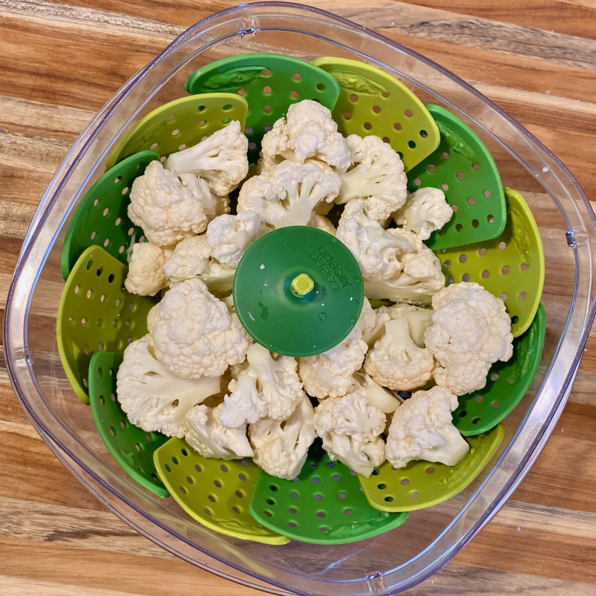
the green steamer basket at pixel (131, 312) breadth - 9 in
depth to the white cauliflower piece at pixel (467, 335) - 16 in
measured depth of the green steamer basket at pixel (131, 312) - 18 in
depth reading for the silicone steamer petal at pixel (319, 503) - 17 in
